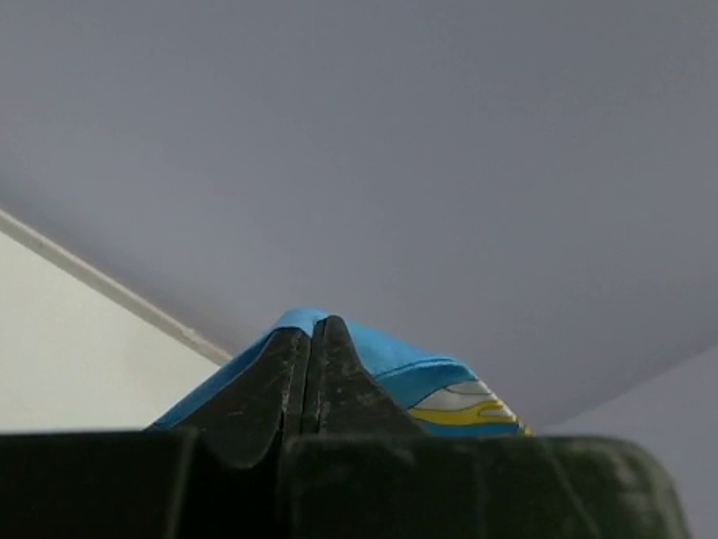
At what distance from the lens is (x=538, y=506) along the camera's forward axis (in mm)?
31

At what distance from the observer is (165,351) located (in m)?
0.722

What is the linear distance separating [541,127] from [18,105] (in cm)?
49.9

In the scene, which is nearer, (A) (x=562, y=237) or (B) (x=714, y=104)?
(B) (x=714, y=104)

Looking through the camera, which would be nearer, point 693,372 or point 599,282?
point 599,282

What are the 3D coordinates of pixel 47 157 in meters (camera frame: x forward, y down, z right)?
(0.580, -0.108, -0.301)

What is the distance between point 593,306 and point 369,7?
504 millimetres

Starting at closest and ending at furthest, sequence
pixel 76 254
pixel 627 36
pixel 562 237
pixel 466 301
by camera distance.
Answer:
pixel 627 36 < pixel 76 254 < pixel 562 237 < pixel 466 301

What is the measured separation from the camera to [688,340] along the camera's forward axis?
35.04 inches

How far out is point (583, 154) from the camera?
2.119 feet

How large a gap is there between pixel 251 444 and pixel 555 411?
98.3 centimetres

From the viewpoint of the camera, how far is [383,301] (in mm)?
766

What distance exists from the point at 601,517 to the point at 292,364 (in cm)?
8.1

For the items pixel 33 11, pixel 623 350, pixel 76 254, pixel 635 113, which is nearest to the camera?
pixel 33 11

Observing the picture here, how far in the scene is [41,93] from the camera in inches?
21.10

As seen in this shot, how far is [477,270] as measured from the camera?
2.453 ft

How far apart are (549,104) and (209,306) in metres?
0.443

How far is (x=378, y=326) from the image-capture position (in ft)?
2.618

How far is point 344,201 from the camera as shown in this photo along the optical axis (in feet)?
2.149

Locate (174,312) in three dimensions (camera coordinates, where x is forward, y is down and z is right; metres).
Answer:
(0.737, 0.052, -0.223)

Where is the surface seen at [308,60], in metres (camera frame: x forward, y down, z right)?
(0.545, -0.188, -0.046)

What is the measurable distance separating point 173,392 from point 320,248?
23.5 centimetres
